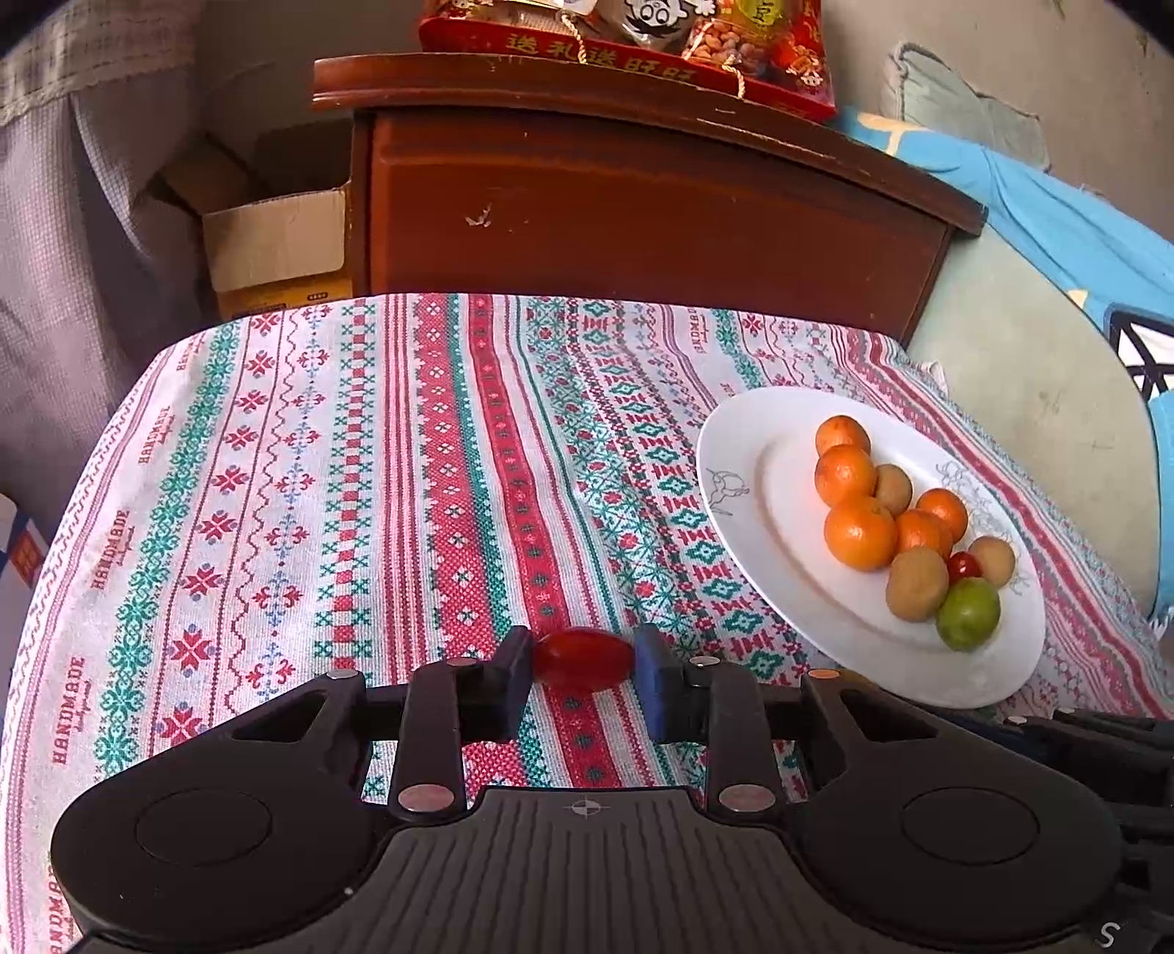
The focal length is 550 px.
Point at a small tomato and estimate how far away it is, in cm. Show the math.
Location: (584, 659)
Edge pixels: (583, 627), (583, 696)
Span in pixels = 696 - 627 = 69 px
Real span ≈ 2.1 cm
Distance from the camera = focal length · real span / span in pixels = 550 · 2.1 / 69 = 16.7 cm
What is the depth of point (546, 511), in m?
0.22
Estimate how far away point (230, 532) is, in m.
0.18
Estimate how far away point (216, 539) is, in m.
0.18
